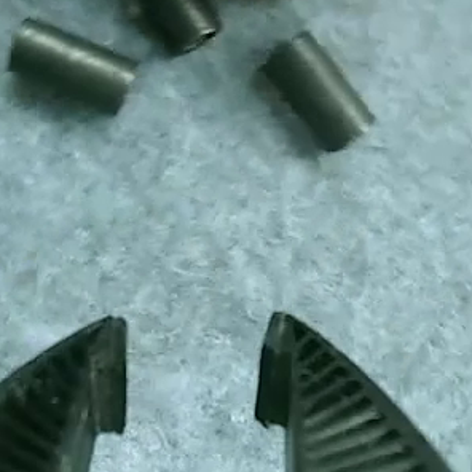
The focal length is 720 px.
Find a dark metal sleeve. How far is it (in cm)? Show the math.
Pixel: (308, 78)
Endpoints: (280, 44), (355, 137)
Size in the image = sqrt((355 - 280)^2 + (137 - 44)^2) = 119 px
Real size ≈ 3.5 cm
Distance = focal length * real size / size in the image = 720 * 3.5 / 119 = 21.2 cm
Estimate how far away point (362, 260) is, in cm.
23.0
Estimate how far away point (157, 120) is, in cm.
22.0
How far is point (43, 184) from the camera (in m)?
0.216
